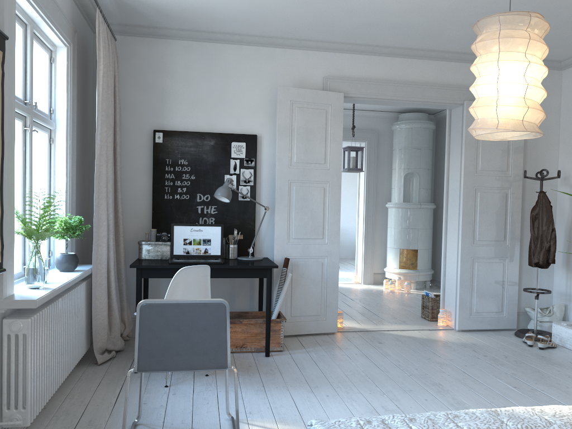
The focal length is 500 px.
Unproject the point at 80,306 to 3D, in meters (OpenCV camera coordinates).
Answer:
(-1.46, 0.59, 3.53)

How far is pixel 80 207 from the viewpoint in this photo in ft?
13.4

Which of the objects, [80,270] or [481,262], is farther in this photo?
[481,262]

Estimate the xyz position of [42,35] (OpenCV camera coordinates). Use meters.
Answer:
(-1.60, -1.23, 3.24)

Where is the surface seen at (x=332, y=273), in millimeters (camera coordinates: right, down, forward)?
(453, 484, 4814)

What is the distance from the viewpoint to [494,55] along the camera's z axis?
2.22m

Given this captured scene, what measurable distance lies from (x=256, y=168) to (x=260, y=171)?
4 cm

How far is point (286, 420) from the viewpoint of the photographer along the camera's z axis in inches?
113

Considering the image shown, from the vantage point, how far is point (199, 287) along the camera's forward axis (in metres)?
3.46

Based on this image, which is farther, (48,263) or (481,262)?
(481,262)

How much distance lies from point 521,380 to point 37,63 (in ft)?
13.4

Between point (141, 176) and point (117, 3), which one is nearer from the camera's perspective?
point (117, 3)

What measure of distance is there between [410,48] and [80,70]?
3034 millimetres

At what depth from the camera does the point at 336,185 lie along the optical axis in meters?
4.79

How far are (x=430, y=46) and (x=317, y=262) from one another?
7.74 ft

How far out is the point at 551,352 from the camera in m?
4.41

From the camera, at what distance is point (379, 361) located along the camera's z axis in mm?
4033

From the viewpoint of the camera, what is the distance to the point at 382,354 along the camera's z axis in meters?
4.22

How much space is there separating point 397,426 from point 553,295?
4617mm

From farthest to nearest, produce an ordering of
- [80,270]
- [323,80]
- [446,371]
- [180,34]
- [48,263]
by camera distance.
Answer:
[323,80]
[180,34]
[446,371]
[80,270]
[48,263]

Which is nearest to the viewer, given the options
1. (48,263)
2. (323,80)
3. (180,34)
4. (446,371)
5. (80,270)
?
(48,263)

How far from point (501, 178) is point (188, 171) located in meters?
3.15

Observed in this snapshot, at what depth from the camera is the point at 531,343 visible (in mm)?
4553
